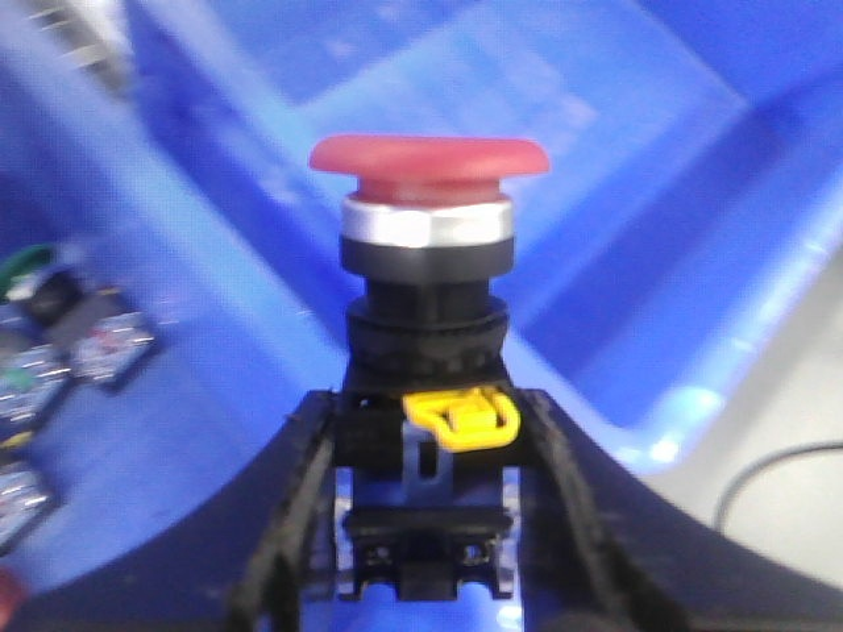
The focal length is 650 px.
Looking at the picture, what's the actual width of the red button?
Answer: About 1.0 cm.
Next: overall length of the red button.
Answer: About 3.7 cm.
